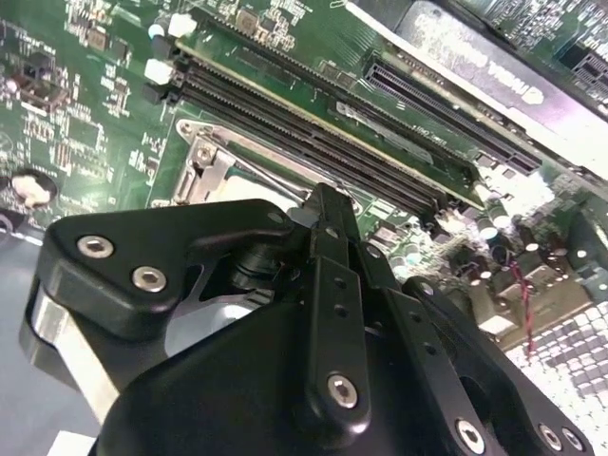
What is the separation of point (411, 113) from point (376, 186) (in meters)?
0.04

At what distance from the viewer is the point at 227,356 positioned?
0.07 m

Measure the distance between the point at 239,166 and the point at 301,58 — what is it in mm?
60

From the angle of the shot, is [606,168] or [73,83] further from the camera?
[73,83]

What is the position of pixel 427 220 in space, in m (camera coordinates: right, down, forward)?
(0.064, -0.003, 0.194)

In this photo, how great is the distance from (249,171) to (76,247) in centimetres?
12.5

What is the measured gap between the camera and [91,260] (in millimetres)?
68

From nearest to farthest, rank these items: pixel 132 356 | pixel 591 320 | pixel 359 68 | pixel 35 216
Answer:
pixel 132 356 < pixel 359 68 < pixel 591 320 < pixel 35 216

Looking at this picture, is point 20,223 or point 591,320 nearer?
point 591,320

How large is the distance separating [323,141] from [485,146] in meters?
0.07

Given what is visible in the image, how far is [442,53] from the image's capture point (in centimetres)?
8.4

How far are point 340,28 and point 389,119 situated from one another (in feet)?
0.15

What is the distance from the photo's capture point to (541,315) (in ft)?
0.68

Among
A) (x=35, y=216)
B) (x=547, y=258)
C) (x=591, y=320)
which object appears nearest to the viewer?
(x=591, y=320)

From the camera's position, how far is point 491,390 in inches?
3.60

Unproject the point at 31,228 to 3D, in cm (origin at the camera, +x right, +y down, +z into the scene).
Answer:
(-17.3, 0.2, 23.8)

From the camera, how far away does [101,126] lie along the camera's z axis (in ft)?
0.61

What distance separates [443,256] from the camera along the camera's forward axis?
8.82 inches

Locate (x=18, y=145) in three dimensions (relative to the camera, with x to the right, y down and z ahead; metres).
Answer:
(-0.150, -0.042, 0.197)

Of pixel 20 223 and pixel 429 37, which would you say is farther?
pixel 20 223

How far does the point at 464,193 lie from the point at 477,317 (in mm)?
103

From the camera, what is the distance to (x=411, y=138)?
6.59 inches

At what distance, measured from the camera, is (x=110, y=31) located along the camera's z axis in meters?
0.15
